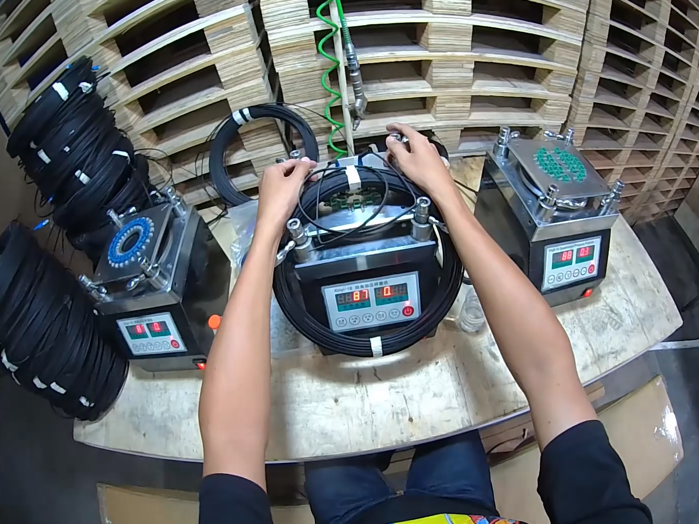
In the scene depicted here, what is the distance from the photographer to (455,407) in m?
0.50

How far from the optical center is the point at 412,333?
471 millimetres

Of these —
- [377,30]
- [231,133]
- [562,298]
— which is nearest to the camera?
[562,298]

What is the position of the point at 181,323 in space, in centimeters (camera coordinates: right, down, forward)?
(-30.3, 10.8, 49.4)

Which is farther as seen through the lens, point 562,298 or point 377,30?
point 377,30

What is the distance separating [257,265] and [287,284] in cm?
10.2

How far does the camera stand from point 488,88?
0.81 meters

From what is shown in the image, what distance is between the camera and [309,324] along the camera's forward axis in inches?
18.24

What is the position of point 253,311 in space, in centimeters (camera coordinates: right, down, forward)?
(-10.8, 5.5, 33.3)

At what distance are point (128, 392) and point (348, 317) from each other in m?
0.59

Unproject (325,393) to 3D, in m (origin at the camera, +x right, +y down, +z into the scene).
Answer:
(-0.047, 0.246, 0.548)

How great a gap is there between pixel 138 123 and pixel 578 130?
1598 millimetres

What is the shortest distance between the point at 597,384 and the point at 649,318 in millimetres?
764

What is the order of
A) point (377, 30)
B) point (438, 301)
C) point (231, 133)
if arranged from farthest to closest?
point (377, 30) > point (231, 133) > point (438, 301)

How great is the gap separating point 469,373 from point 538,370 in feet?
0.97

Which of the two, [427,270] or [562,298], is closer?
[427,270]

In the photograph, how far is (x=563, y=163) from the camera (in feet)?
1.47

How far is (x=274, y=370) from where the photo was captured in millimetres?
581

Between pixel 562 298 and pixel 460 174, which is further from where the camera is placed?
pixel 460 174

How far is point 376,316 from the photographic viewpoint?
0.50m

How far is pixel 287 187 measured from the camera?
0.41 metres

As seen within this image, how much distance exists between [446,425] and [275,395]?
33.0 cm

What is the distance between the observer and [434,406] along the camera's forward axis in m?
0.51
